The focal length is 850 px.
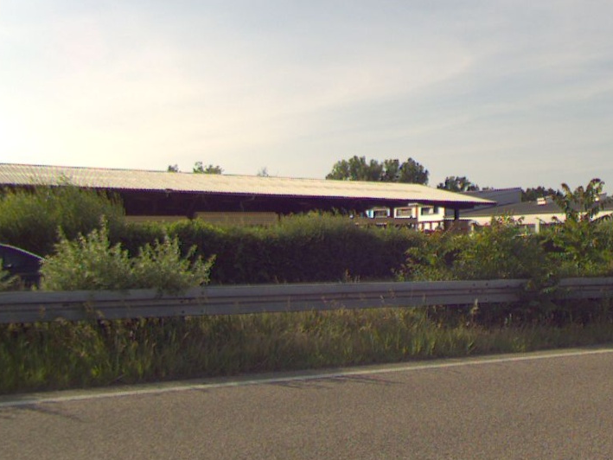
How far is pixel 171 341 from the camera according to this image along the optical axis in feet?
29.6

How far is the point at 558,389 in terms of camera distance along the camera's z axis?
7.50m

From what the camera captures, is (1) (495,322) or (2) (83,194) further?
(2) (83,194)

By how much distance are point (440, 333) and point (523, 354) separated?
1187 mm

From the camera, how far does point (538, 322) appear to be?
37.5 feet

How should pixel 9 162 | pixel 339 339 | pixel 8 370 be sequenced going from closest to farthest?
pixel 8 370 → pixel 339 339 → pixel 9 162

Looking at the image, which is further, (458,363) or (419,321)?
(419,321)

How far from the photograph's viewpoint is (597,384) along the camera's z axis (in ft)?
25.3

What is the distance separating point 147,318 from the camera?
967cm

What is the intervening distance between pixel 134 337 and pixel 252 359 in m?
1.21

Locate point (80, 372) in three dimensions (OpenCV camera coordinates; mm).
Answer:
(-2055, 1258, 8171)

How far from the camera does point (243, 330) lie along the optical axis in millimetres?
9119

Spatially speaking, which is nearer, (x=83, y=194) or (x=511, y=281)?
(x=511, y=281)

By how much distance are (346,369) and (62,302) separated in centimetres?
305

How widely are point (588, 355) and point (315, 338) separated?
10.0ft

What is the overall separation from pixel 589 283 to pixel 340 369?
222 inches

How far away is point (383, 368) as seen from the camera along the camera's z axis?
8564mm

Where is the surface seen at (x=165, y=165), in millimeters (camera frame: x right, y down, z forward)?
(-12158, -5468, 76921)

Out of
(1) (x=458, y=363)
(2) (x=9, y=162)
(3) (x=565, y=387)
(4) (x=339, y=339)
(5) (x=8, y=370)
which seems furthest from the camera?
(2) (x=9, y=162)

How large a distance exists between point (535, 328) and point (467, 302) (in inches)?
69.5

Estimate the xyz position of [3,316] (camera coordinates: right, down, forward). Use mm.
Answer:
(-2852, 786, 8516)

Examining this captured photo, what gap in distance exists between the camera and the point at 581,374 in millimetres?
8157

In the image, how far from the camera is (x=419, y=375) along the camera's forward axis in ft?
26.8
